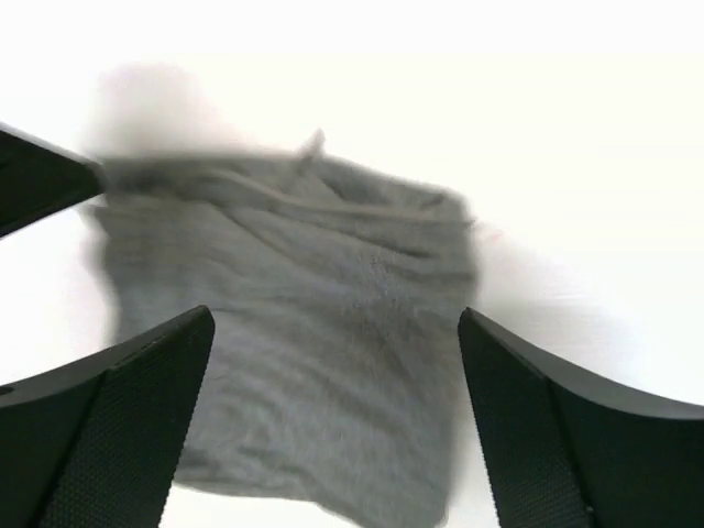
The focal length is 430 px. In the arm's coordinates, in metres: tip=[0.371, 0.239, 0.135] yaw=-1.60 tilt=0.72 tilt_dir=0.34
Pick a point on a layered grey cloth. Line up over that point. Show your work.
Layered grey cloth: pixel (331, 270)
Spot straight below the gripper: (399, 253)
Offset right in the image ≈ -0.041 m
Offset up in the image ≈ -0.013 m
Image right, in the arm's axes = (cos(yaw), sin(yaw)) = (cos(-1.60), sin(-1.60)) = (-0.029, -1.000)
Image up, in the arm's axes = (-sin(yaw), cos(yaw)) = (1.000, -0.029)
Move = offset right × image right + offset up × image up = -0.041 × (-0.029, -1.000) + (-0.013) × (1.000, -0.029) = (-0.012, 0.041) m
New position = tip + move = (0.371, 0.239) + (-0.012, 0.041) = (0.359, 0.280) m
Distance to move = √((-0.012)² + 0.041²) = 0.043 m
Lined up already (within 0.02 m)? 0.043 ≥ 0.02, so no
